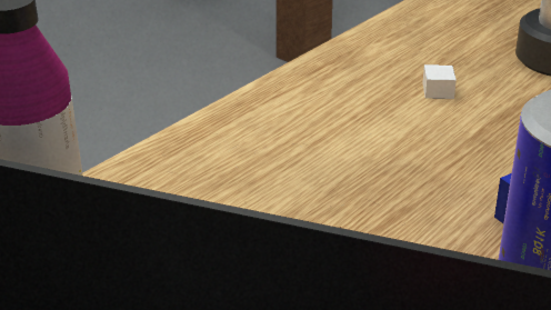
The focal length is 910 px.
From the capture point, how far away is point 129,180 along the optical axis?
60.9 centimetres

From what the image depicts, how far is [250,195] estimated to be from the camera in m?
0.594

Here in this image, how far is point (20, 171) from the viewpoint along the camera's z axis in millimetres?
405

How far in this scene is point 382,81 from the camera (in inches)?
28.51

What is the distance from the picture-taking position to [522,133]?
440mm

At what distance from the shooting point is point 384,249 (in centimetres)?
35.9

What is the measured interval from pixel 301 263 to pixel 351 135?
0.287 m

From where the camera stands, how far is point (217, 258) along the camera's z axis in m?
0.393

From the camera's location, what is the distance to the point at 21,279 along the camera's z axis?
0.443m

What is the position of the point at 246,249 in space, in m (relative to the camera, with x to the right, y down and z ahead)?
(-0.012, 0.040, 0.384)

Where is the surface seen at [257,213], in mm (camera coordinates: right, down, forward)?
(-7, 24, 375)

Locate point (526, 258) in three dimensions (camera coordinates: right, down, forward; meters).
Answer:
(0.129, 0.053, 0.460)

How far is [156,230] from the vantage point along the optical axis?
39.6cm
